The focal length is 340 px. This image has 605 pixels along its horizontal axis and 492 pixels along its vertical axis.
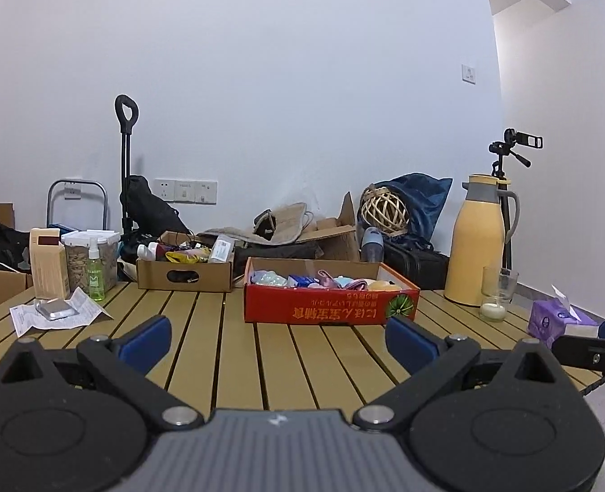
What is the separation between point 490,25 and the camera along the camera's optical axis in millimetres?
1354

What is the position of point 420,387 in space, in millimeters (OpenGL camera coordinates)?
(29, -34, -72)

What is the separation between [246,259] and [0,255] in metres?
0.75

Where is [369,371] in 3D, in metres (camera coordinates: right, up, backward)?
(0.097, -0.178, -0.448)

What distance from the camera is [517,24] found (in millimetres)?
2071

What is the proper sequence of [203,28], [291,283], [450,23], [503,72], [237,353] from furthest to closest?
[503,72] → [450,23] → [203,28] → [291,283] → [237,353]

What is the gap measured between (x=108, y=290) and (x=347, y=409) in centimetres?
57.6

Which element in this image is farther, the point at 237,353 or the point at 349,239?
the point at 349,239

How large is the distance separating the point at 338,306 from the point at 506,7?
11.329 feet

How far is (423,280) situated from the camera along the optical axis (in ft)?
3.47

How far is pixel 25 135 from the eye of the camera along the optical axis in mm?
1056

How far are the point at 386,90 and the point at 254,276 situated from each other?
1062 millimetres

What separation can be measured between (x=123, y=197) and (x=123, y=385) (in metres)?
1.10

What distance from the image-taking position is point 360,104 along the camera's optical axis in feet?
4.32

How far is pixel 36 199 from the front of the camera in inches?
44.29

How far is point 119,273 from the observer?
737 millimetres

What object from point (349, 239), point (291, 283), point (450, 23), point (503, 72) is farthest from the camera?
point (503, 72)

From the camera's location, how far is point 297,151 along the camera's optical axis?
51.43 inches

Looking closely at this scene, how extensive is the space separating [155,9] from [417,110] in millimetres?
1252

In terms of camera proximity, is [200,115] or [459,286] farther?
[200,115]

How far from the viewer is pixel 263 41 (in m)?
1.20

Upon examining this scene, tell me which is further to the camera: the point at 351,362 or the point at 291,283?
the point at 291,283

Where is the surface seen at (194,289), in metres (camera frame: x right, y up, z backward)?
(-0.239, -0.099, -0.720)
